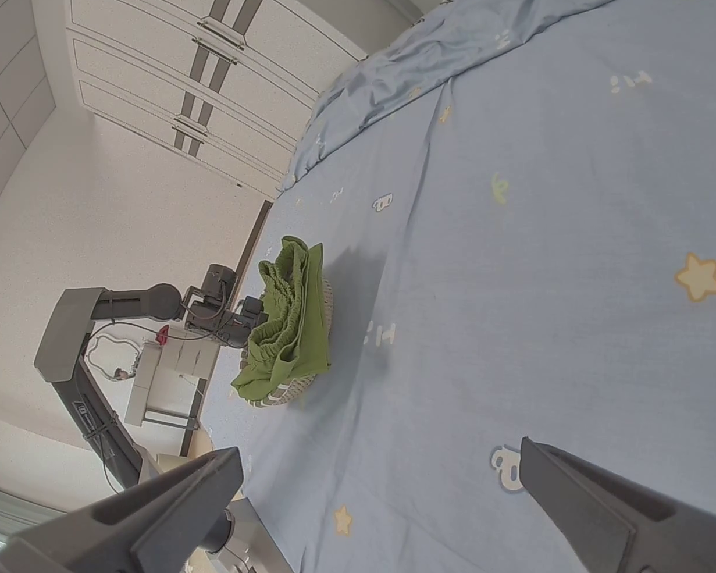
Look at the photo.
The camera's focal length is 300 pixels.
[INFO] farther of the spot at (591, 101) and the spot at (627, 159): spot at (591, 101)
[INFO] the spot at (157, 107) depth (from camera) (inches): 61.5
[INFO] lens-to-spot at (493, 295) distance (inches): 11.0
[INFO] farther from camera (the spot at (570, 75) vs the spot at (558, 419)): spot at (570, 75)
